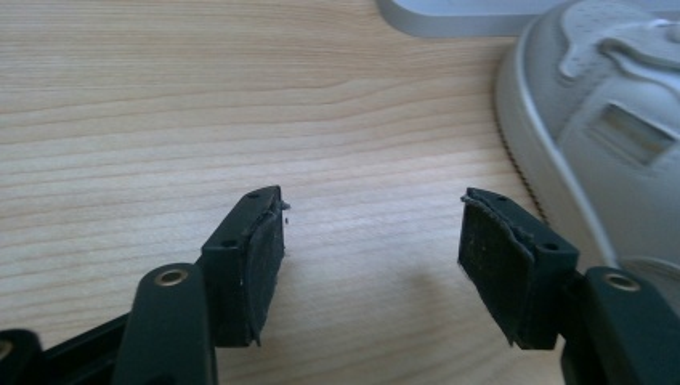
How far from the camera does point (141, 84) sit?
0.475 feet

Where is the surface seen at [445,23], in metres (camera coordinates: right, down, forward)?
(0.053, -0.086, 0.175)

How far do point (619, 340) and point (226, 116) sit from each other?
0.136m

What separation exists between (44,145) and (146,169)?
0.039m

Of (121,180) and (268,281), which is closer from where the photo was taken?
(268,281)

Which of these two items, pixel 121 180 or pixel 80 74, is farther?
pixel 80 74

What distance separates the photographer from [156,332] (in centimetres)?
5.2

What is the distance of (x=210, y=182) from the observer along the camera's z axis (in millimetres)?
126

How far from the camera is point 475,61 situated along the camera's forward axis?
0.174 meters

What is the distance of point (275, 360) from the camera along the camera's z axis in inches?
3.96

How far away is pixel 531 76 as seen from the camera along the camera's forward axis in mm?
139

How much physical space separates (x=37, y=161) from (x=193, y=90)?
0.199 ft

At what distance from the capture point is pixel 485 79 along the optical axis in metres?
0.169

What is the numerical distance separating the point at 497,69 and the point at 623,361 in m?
0.157

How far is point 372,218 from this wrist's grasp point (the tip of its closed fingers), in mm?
13

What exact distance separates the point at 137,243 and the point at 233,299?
0.063 m

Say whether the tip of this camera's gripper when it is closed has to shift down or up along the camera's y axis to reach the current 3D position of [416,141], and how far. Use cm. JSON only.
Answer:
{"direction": "up", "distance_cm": 2.9}

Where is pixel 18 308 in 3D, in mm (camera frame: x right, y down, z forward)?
(-93, 34, 100)

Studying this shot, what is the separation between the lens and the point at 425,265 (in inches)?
4.69

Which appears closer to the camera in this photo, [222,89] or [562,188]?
[562,188]

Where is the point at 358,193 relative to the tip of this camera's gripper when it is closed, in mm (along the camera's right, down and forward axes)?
(-3, -7, 17)

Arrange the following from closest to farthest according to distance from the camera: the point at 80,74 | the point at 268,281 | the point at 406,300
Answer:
1. the point at 268,281
2. the point at 406,300
3. the point at 80,74

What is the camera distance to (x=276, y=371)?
9.9 cm

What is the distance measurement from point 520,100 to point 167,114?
5.58 inches

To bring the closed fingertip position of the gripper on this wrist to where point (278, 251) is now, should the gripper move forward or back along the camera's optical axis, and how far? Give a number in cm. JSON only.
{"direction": "back", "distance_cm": 2.3}

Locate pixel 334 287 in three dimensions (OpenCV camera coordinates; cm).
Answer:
(-0.2, 3.1, 11.2)

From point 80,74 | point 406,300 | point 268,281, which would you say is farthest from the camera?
point 80,74
